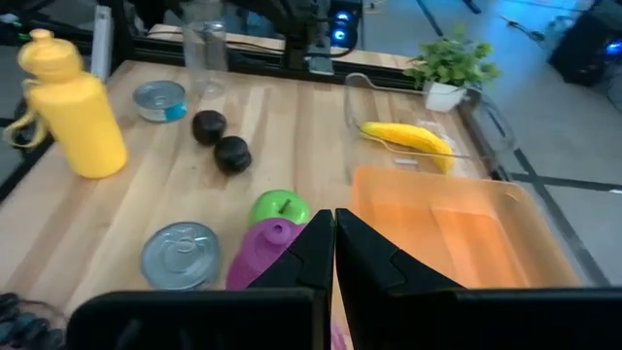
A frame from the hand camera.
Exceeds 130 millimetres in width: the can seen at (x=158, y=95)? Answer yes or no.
No
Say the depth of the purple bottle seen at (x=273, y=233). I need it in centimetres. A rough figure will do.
About 20 centimetres
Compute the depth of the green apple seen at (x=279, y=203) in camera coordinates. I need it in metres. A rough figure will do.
About 0.37 metres
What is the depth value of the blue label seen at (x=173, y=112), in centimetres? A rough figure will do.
About 54 centimetres
